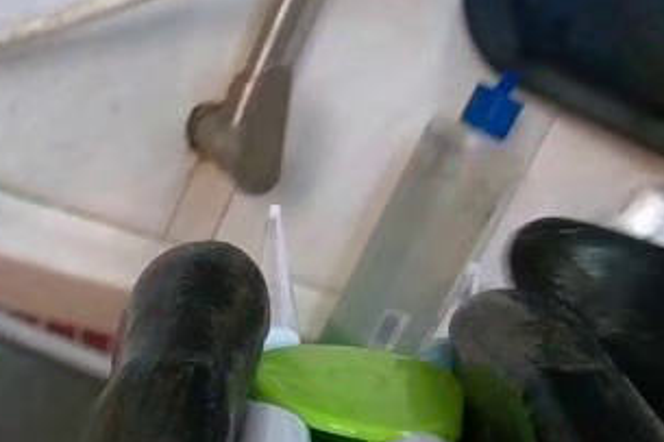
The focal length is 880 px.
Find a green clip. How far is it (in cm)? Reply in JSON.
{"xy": [351, 390], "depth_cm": 9.7}
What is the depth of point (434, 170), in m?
0.515
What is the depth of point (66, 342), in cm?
43.7
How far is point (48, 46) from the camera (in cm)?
45.6
